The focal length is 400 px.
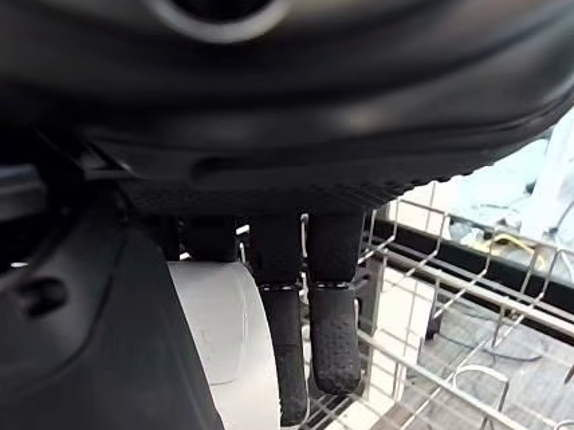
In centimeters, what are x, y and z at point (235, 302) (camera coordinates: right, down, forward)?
(-1.5, 2.5, 11.4)

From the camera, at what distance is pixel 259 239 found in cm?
13.8

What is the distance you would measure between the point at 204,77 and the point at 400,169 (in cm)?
4.0

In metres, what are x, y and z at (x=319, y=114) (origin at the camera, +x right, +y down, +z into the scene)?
(0.005, -0.014, 0.059)

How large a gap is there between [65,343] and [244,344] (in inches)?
2.49

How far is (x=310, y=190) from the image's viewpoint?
10.2 cm

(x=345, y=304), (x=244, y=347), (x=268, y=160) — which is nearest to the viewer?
(x=268, y=160)

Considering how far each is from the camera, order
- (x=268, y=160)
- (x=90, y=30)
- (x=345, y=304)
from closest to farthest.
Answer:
(x=90, y=30) → (x=268, y=160) → (x=345, y=304)

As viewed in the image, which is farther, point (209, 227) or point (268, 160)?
point (209, 227)

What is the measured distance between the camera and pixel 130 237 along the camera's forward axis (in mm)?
65

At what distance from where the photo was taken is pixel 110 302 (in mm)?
57

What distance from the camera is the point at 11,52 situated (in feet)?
0.152

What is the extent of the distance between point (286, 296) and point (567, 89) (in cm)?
10.1

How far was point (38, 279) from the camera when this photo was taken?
0.049 m

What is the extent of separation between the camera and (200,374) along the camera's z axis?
75 mm

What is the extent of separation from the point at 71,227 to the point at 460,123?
59 mm

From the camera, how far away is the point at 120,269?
61mm

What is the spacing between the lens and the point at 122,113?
0.178ft

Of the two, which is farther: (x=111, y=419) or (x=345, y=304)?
(x=345, y=304)

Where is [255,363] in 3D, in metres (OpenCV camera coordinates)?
(-0.009, 0.041, 0.108)

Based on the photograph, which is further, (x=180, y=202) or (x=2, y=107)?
(x=180, y=202)

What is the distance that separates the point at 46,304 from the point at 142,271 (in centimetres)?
1.8

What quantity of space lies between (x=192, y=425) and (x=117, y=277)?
3.0 cm
